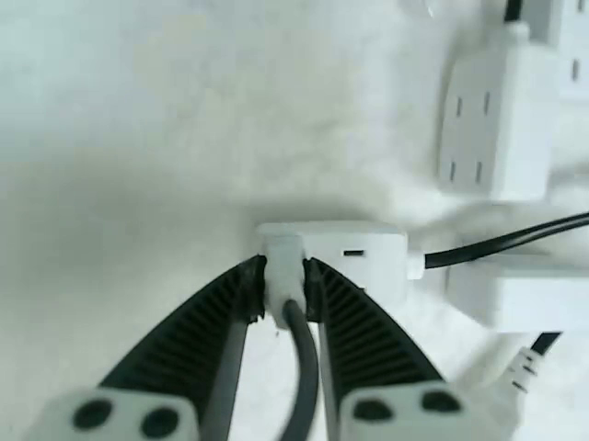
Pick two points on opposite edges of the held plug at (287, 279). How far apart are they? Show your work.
Real size: about 1.2 cm
Edges: (265, 281), (303, 279)
Size in the image = sqrt((303 - 265)^2 + (281 - 279)^2) = 38 px
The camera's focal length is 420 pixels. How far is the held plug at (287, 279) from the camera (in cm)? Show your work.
Depth = focal length * real size / size in the image = 420 * 1.2 / 38 = 13.3 cm
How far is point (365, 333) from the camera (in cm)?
9.9
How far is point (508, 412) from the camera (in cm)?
17.7
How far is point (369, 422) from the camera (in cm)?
7.2
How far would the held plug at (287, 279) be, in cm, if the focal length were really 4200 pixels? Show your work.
Depth = focal length * real size / size in the image = 4200 * 1.2 / 38 = 132.6 cm
